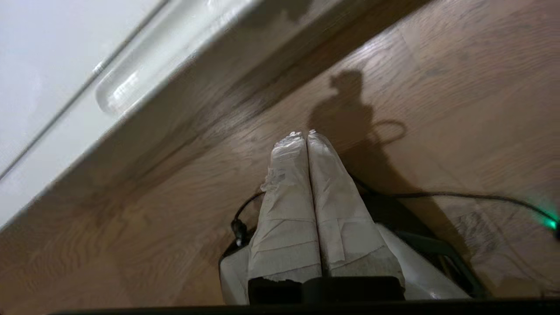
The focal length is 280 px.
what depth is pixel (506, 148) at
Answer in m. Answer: about 0.561 m
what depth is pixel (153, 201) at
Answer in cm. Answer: about 78.9 cm
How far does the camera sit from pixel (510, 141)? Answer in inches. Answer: about 22.1 in
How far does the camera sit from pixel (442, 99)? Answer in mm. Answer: about 575 mm
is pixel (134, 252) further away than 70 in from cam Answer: nope
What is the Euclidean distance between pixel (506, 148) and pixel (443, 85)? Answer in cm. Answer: about 17.6 cm
